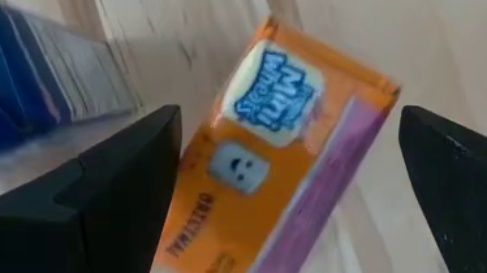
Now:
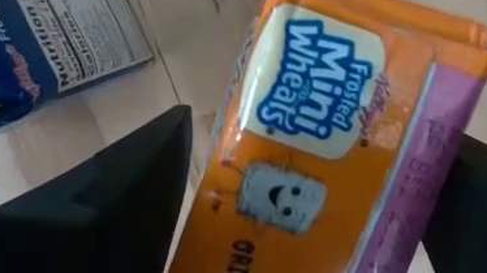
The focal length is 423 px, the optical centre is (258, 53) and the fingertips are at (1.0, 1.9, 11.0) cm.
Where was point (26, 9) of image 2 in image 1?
[49, 61]
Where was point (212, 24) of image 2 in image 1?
[187, 76]
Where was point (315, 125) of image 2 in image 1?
[270, 122]
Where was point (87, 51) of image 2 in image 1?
[88, 94]
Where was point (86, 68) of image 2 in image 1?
[88, 106]
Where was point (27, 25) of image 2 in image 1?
[50, 72]
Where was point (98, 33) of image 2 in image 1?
[94, 82]
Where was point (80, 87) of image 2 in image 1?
[85, 121]
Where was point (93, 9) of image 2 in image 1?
[90, 64]
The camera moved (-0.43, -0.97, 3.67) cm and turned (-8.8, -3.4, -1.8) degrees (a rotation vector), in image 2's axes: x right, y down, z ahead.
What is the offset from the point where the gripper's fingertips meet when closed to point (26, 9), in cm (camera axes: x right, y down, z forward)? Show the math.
Match in image 1: (49, 61)
Lens distortion: small
Without the rotation = (49, 61) rotated by (8.8, 3.4, 1.8) degrees = (78, -10)
Parallax in x = 78 - 26 = 52 px
Pixels from centre = 78 - 258 = -180 px
Depth = (focal length * move right - pixels from centre * move ahead) / parallax = (423 * (-0.43) - (-180) * 3.67) / 52 = (-181.89 - (-660.6)) / 52 = 478.71 / 52 = 9.2 cm
Right of the camera = (x - centre x) * depth / focal length = (26 - 258) * 9.2 / 423 = -5.0 cm
Down from the camera = (y - centre y) * depth / focal length = (9 - 53) * 9.2 / 423 = -1.0 cm
Offset = (right, down, depth) - fingertips = (-5.0, -1.0, 9.2) - (1.0, 1.9, 11.0) = (-6.0, -2.9, -1.8) cm
Between the fingers? no
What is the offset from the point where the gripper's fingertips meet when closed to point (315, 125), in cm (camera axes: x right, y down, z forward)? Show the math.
Match in image 1: (270, 122)
Lens distortion: small
Without the rotation = (270, 122) rotated by (8.8, 3.4, 1.8) degrees = (294, 57)
Parallax in y = 57 - 125 = -68 px
Pixels from centre = 57 - 53 = 4 px
Depth = (focal length * move down - pixels from centre * move ahead) / parallax = (423 * (-0.97) - 4 * 3.67) / (-68) = (-410.31 - 14.68) / (-68) = -424.99 / (-68) = 6.2 cm
Right of the camera = (x - centre x) * depth / focal length = (315 - 258) * 6.2 / 423 = 0.8 cm
Down from the camera = (y - centre y) * depth / focal length = (125 - 53) * 6.2 / 423 = 1.1 cm
Offset = (right, down, depth) - fingertips = (0.8, 1.1, 6.2) - (1.0, 1.9, 11.0) = (-0.2, -0.8, -4.8) cm
Between the fingers? no
